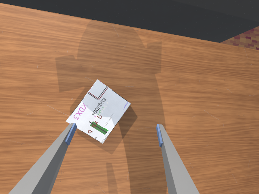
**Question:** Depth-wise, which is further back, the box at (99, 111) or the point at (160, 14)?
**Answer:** point at (160, 14)

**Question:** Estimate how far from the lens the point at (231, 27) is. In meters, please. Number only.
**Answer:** 0.765

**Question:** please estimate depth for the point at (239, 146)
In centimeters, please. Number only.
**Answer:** 28.2

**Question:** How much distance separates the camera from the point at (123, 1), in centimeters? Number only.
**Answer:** 60.0

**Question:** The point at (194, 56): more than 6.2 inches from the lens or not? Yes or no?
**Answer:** yes

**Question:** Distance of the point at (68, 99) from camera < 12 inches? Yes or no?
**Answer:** yes

